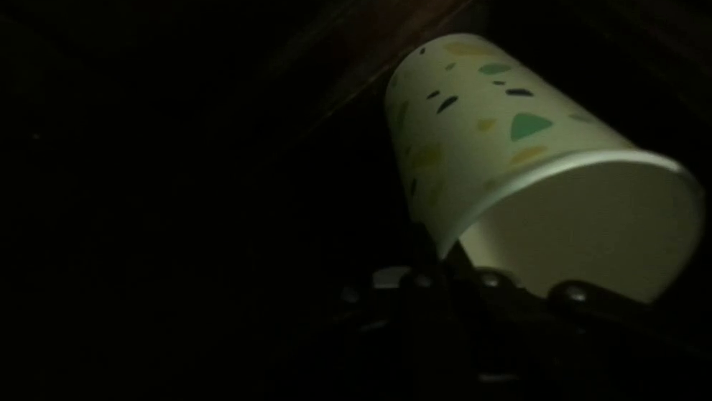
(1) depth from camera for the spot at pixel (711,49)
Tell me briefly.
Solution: The spot at pixel (711,49) lies at roughly 13.7cm from the camera.
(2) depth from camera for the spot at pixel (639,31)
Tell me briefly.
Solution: The spot at pixel (639,31) lies at roughly 15.5cm from the camera.
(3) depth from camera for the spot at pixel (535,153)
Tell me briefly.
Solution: The spot at pixel (535,153) lies at roughly 14.2cm from the camera.
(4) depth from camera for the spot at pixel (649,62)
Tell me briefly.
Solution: The spot at pixel (649,62) lies at roughly 15.3cm from the camera.
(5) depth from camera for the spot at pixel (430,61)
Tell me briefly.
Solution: The spot at pixel (430,61) lies at roughly 20.5cm from the camera.
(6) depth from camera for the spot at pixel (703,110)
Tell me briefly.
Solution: The spot at pixel (703,110) lies at roughly 13.9cm from the camera.
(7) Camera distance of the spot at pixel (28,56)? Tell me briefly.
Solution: The range from the camera to the spot at pixel (28,56) is 18.3cm.
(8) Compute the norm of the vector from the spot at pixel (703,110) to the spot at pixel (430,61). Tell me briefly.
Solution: The spot at pixel (703,110) and the spot at pixel (430,61) are 9.5cm apart.
